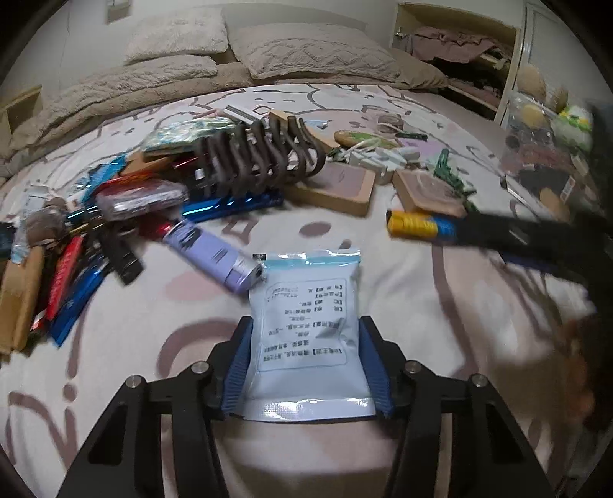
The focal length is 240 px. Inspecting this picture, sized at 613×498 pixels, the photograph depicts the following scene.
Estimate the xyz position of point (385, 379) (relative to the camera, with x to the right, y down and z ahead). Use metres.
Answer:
(0.029, 0.041, 0.072)

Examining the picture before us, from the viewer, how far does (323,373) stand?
0.10 m

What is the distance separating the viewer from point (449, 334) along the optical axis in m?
0.12

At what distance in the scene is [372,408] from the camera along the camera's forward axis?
3.41 inches

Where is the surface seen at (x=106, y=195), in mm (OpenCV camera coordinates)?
(-163, -56, 137)

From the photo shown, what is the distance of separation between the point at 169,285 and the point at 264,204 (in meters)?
0.09

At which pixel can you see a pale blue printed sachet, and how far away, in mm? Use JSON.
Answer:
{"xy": [307, 326], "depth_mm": 108}

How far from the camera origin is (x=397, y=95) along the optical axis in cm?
58.4

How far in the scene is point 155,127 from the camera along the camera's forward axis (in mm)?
324

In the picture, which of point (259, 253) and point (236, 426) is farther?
point (259, 253)

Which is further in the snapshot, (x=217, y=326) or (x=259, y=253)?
(x=259, y=253)

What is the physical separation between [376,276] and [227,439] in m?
0.12

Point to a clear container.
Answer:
(544,153)

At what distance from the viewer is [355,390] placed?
0.09 m

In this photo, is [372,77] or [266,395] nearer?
[266,395]

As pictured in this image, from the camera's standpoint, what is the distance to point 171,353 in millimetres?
103

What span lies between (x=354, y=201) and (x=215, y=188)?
0.10 m

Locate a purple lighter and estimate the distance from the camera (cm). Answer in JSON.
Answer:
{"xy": [215, 261], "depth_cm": 13.4}

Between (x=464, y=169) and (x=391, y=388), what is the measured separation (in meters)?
0.37

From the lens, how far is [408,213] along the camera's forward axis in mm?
168
